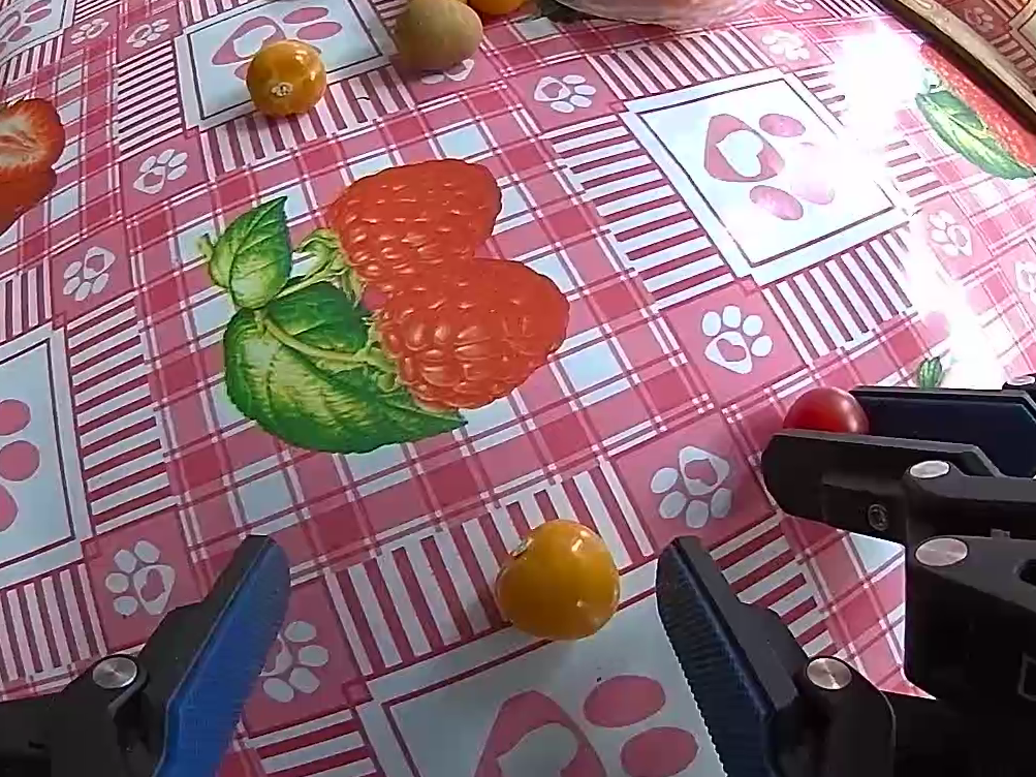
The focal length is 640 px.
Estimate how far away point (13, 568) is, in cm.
13.1
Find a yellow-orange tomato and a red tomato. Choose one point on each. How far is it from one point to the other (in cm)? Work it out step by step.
Yellow-orange tomato: pixel (556, 579), depth ≈ 11.1 cm
Red tomato: pixel (824, 411), depth ≈ 12.4 cm
Gap across the image ≈ 6.8 cm
Depth gap = 12.4 − 11.1 = 1.3 cm
Straight-line distance = √(gap across the image² + depth gap²) = √(6.8² + 1.3²) = 6.9 cm
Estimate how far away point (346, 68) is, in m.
0.193
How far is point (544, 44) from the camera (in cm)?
19.4
